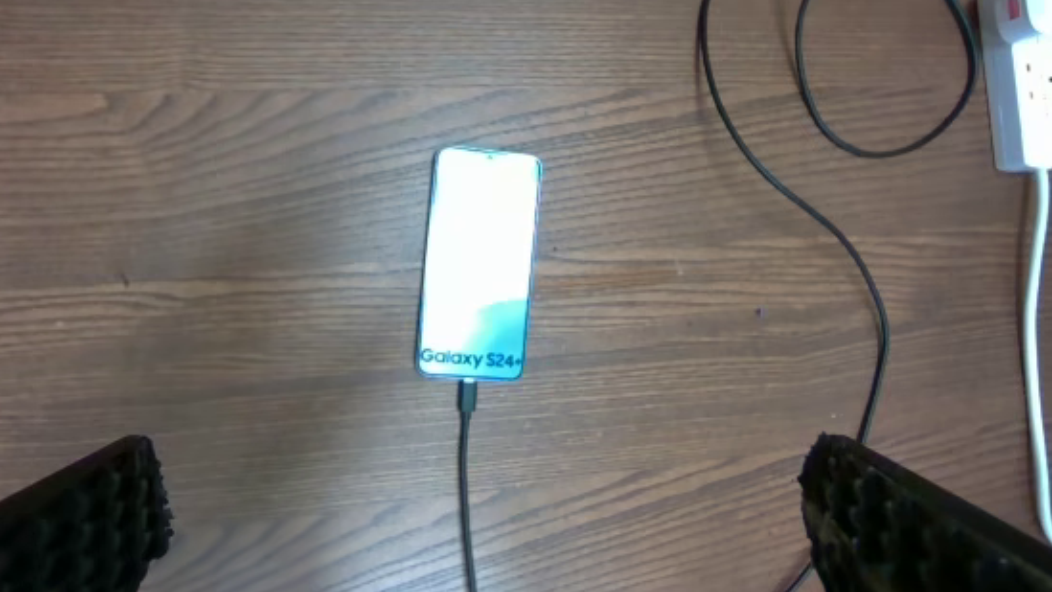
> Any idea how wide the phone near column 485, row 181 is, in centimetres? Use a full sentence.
Width-wise, the phone near column 485, row 181 comes in at 7.4 cm.
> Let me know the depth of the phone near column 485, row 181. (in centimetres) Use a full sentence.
The depth of the phone near column 485, row 181 is 43.5 cm.
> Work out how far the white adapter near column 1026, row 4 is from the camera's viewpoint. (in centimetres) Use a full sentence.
Relative to the camera, the white adapter near column 1026, row 4 sits at a depth of 47.8 cm.
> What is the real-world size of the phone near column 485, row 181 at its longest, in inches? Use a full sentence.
At full length, the phone near column 485, row 181 measures close to 6.2 in.
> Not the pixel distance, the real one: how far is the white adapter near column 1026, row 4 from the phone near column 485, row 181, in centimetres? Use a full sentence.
The straight-line distance between the white adapter near column 1026, row 4 and the phone near column 485, row 181 is 44.5 cm.
